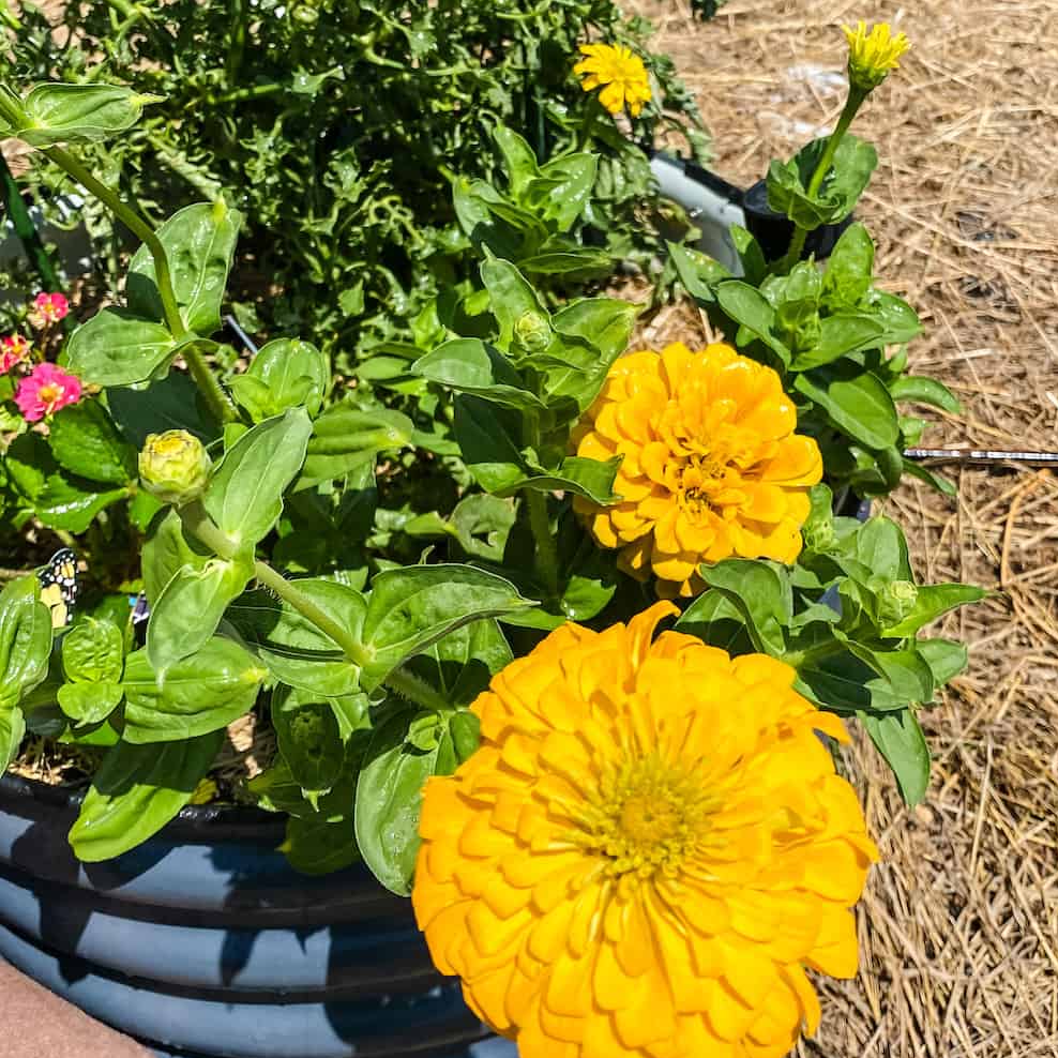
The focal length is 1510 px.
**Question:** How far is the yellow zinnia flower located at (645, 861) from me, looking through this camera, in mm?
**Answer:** Roughly 350 mm.

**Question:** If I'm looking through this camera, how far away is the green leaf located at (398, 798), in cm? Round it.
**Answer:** Roughly 40 cm.

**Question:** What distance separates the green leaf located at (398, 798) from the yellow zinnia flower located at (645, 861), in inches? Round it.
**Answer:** Roughly 3 in.

